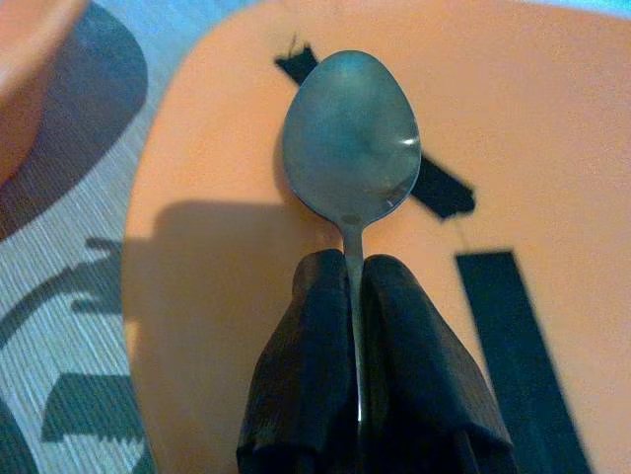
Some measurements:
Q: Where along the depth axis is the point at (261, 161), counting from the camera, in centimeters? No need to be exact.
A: 13 centimeters
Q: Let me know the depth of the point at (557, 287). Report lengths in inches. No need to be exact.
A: 4 inches
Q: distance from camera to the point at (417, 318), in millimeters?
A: 70 millimeters
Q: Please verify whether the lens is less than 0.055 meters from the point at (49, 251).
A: Nope
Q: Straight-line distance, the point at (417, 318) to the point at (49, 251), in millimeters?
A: 118 millimeters
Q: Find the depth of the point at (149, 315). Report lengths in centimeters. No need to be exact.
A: 10 centimeters
